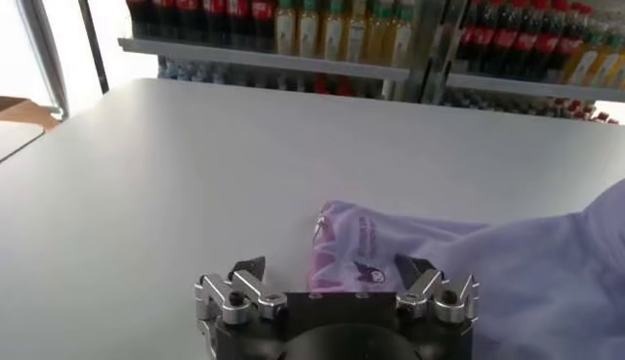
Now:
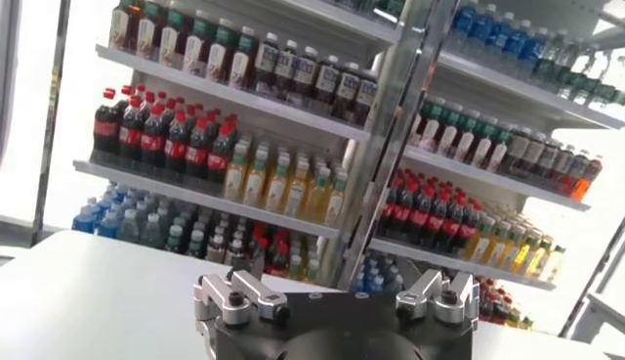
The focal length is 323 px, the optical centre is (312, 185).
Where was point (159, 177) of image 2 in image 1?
[206, 42]
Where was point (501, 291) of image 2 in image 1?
[603, 116]
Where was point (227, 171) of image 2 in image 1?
[275, 20]
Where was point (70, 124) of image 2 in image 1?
[101, 13]
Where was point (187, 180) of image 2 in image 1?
[235, 39]
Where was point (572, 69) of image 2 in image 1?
out of view
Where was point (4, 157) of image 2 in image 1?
[58, 65]
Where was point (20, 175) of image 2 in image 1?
[79, 82]
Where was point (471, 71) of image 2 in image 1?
out of view
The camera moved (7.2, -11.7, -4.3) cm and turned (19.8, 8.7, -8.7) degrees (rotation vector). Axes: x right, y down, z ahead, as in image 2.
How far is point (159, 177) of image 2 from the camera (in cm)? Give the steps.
In image 1: (206, 42)
Lens distortion: small
Corrected for the turn = (206, 42) rotated by (-19.8, -8.7, 8.7) degrees = (176, 140)
Shift in y = 140 - 177 = -37 px
Pixels from centre = 140 - 185 = -45 px
Depth = (focal length * move down - pixels from centre * move ahead) / shift = (323 * (-11.7) - (-45) * (-4.3)) / (-37) = (-3779.1 - 193.5) / (-37) = -3972.6 / (-37) = 107.4 cm
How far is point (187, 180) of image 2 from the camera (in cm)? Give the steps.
In image 1: (235, 39)
Lens distortion: small
Corrected for the turn = (235, 39) rotated by (-19.8, -8.7, 8.7) degrees = (205, 143)
Shift in y = 143 - 180 = -37 px
Pixels from centre = 143 - 185 = -42 px
Depth = (focal length * move down - pixels from centre * move ahead) / shift = (323 * (-11.7) - (-42) * (-4.3)) / (-37) = (-3779.1 - 180.6) / (-37) = -3959.7 / (-37) = 107.0 cm
